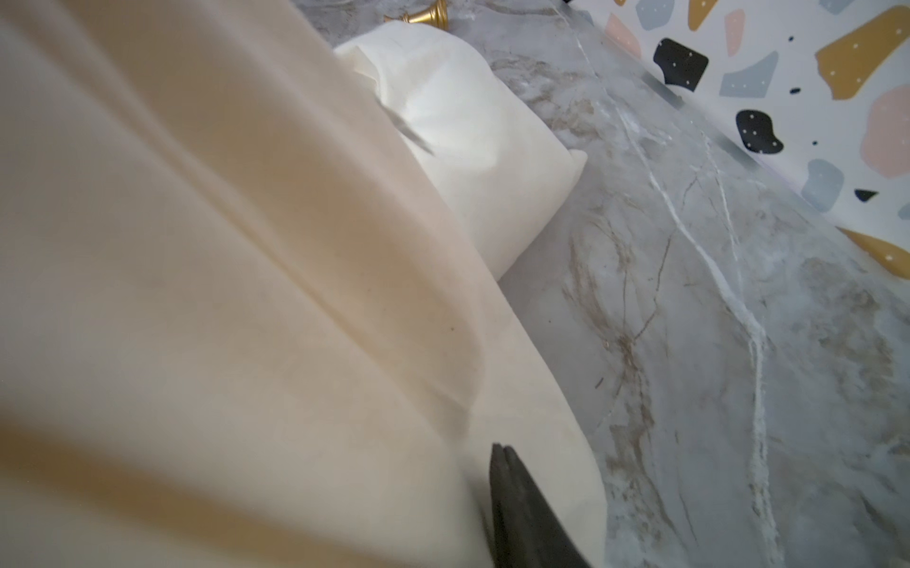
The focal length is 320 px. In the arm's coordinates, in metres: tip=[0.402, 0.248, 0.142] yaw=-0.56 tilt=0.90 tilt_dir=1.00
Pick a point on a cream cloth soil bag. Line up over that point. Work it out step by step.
Cream cloth soil bag: pixel (500, 168)
Spot straight below the gripper: (446, 451)
Gap right in the picture ≈ 0.029 m
Gap up in the picture ≈ 0.137 m
Picture right, in the arm's axes = (cos(yaw), sin(yaw)) = (cos(-0.56), sin(-0.56)) = (0.847, -0.531)
Picture up, in the arm's axes = (-sin(yaw), cos(yaw)) = (0.531, 0.847)
Move = gap right × picture right + gap up × picture up = 0.029 × (0.847, -0.531) + 0.137 × (0.531, 0.847) = (0.097, 0.101) m
Goal = tip + move = (0.402, 0.248) + (0.097, 0.101) = (0.499, 0.349) m
Length of the move = √(0.097² + 0.101²) = 0.140 m
Lined up already (within 0.02 m)? 0.140 ≥ 0.02, so no
